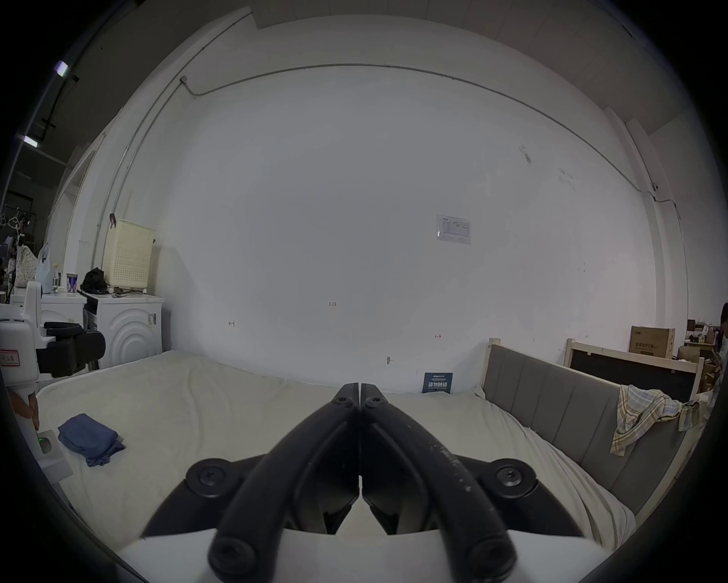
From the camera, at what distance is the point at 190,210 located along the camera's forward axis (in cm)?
121.9

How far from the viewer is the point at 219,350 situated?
1164 mm

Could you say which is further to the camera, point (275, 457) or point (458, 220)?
point (458, 220)

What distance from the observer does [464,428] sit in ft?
2.270

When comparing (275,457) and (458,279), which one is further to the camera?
(458,279)

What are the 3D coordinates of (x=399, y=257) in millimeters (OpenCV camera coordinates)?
(195, -191, 1185)

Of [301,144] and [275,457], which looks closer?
[275,457]

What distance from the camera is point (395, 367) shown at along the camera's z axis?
3.786ft

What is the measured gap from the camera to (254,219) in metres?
1.203

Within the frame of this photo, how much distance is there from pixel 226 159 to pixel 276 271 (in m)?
1.050

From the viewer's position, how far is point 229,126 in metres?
1.234

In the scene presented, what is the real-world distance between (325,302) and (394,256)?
46.0cm

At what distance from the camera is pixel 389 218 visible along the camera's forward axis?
1194mm

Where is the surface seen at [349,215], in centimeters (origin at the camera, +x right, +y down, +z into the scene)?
(-8.9, -44.2, 119.7)

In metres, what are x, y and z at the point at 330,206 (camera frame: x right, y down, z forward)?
(-0.201, -0.507, 1.200)

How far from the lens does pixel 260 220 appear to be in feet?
3.944

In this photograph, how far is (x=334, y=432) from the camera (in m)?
0.068

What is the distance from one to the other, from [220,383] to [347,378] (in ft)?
2.256

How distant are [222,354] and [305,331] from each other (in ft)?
2.007

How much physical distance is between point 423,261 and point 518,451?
1.025 meters

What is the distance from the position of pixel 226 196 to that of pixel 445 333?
1.697 m
